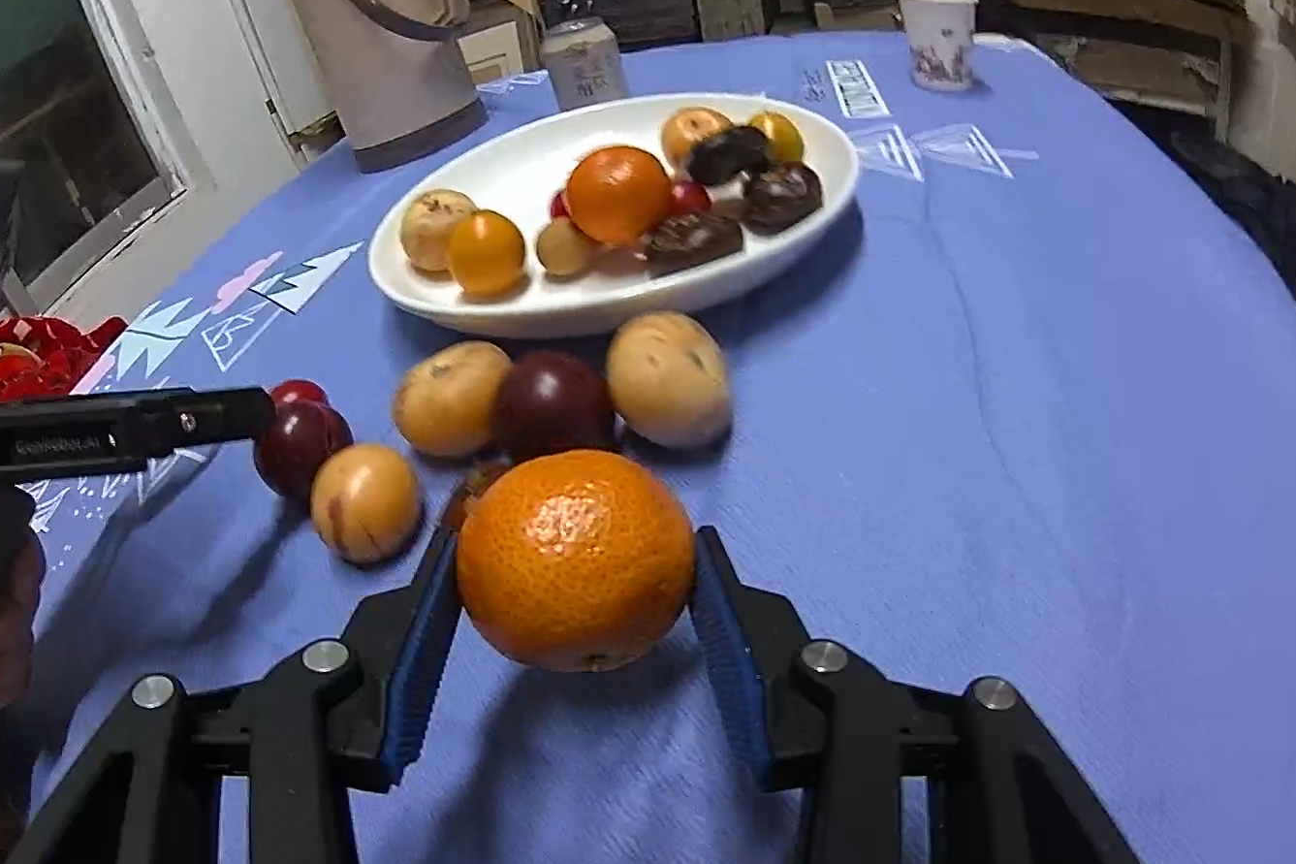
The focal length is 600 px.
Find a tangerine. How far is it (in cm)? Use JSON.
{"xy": [576, 561], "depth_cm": 9.9}
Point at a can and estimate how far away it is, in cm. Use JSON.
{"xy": [585, 67], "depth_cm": 44.1}
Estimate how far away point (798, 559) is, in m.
0.148
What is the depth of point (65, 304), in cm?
97.5
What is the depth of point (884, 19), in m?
1.020
